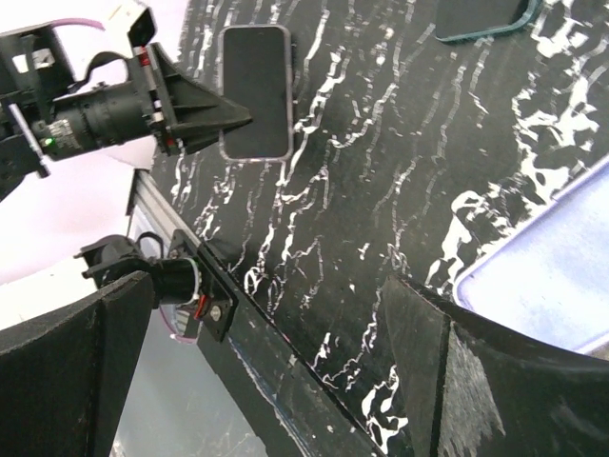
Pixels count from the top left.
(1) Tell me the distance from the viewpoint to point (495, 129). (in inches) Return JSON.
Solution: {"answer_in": 11.0}
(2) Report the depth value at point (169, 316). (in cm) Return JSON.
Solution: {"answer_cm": 64.5}
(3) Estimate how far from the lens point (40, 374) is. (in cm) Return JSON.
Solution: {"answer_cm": 7.9}
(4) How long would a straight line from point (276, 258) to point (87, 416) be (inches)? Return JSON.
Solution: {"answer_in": 13.9}
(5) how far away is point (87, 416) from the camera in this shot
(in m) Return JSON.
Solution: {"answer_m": 0.098}
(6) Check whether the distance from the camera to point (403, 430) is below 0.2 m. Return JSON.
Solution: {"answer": false}
